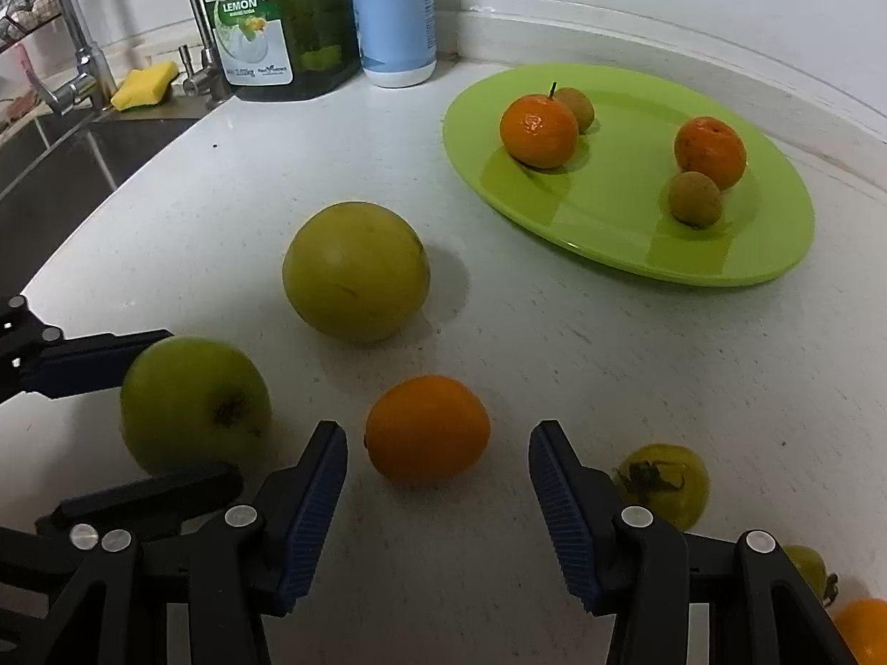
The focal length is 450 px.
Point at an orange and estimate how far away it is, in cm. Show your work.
Location: (429, 428)
Endpoints: (367, 449), (485, 410)
Size in pixels = sqrt((485 - 367)^2 + (449 - 410)^2) = 124 px
Physical size ≈ 3.5 cm
Depth = focal length * physical size / size in pixels = 450 * 3.5 / 124 = 12.7 cm
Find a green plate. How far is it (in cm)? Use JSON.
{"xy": [601, 206], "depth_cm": 20.2}
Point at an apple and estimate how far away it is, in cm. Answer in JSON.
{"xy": [192, 399], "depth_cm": 10.4}
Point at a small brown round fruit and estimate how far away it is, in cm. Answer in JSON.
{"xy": [693, 197], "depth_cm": 17.9}
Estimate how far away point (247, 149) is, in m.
0.270
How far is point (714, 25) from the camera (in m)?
0.240
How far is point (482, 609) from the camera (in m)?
0.106
